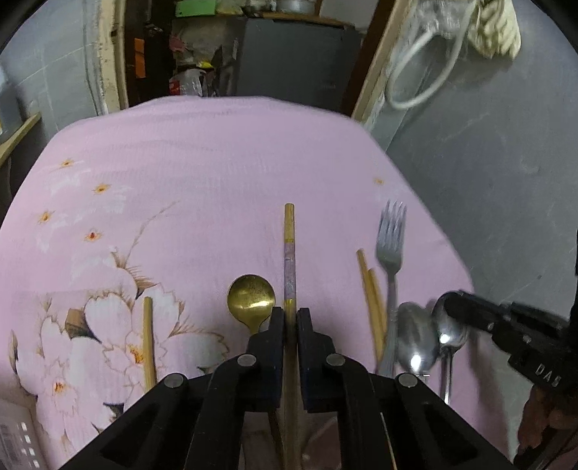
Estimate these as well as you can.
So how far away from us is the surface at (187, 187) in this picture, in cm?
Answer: 17.4
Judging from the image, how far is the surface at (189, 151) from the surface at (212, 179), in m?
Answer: 0.045
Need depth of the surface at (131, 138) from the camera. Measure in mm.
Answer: 189
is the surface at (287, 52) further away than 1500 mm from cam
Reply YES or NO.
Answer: NO
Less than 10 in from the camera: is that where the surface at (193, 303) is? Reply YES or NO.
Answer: YES
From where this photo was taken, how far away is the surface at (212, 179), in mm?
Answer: 184
